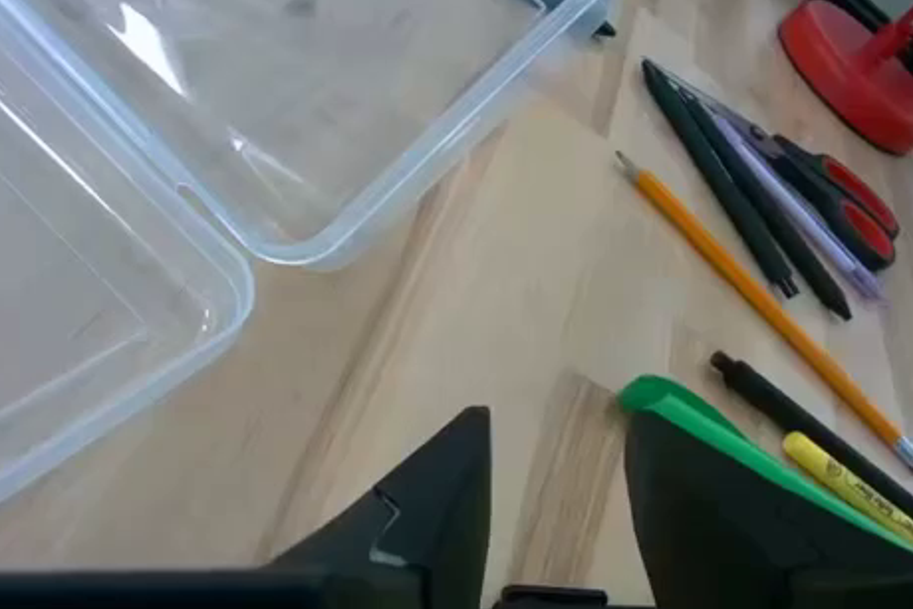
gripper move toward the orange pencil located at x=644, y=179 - right 2.0 in; up 0.7 in; forward 7.6 in
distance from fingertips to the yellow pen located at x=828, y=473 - 7.0 in
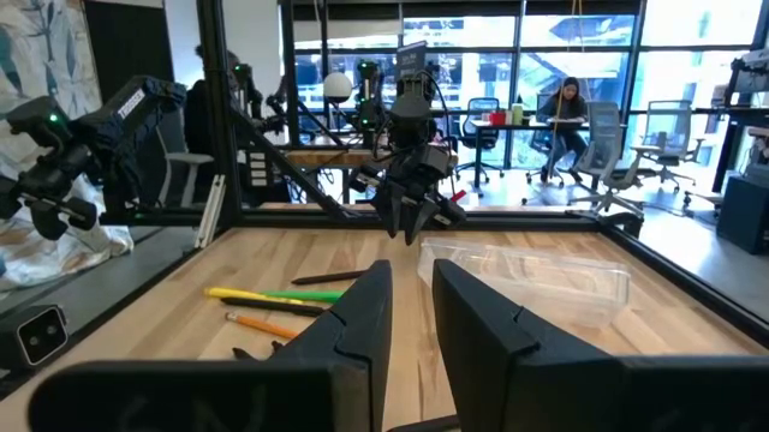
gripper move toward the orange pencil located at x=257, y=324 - left 6.1 in; down 8.7 in; forward 11.1 in
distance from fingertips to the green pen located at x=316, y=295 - 16.6 in
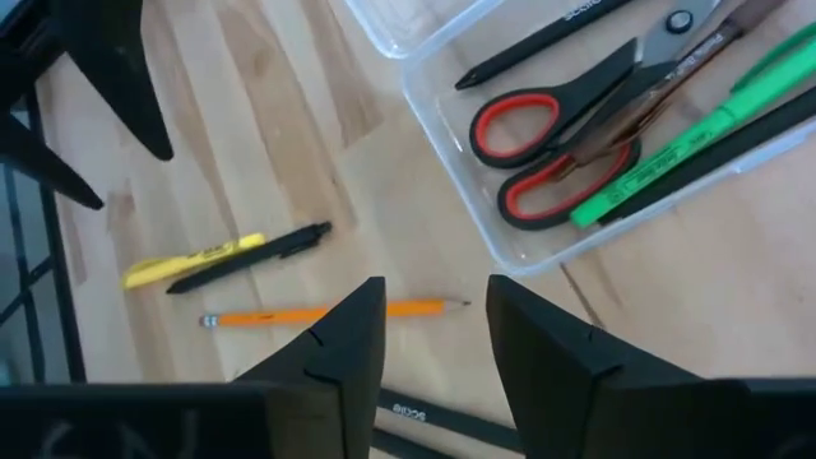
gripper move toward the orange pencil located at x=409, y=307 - left 0.3 in; down 2.6 in; forward 4.1 in
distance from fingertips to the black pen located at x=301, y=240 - 6.8 in
